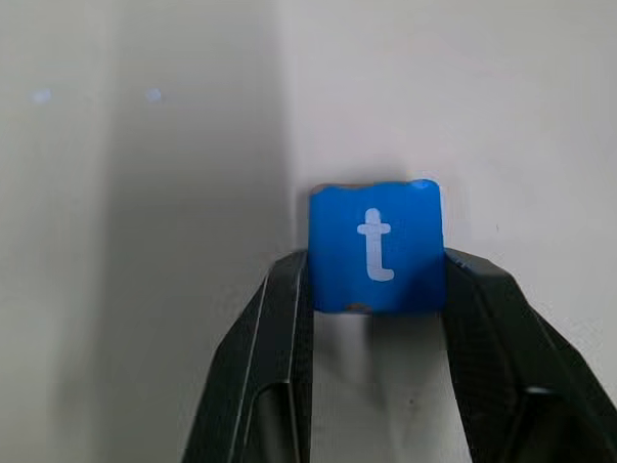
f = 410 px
Roughly how far is the spot at (214, 123) from the spot at (388, 344) in the actual scene in m? Return JSON. Answer: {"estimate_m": 0.086}
Tell me how far into the scene the spot at (214, 123) sits, measured from the camera. Report lengths in m. Return JSON. Answer: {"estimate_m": 0.131}
Relative to the spot at (326, 338), how far back does the spot at (268, 102) sit in m? Return JSON. Answer: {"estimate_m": 0.024}
how far away is the spot at (267, 292) from the camera in this shot
Report lengths in m. Return JSON. Answer: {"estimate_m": 0.076}
Of the spot at (126, 224) and the spot at (348, 306), which one is farther from the camera? Return JSON. Answer: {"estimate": "spot at (126, 224)"}
Depth of the spot at (388, 344) from the viewer in m? Return JSON. Answer: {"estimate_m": 0.106}
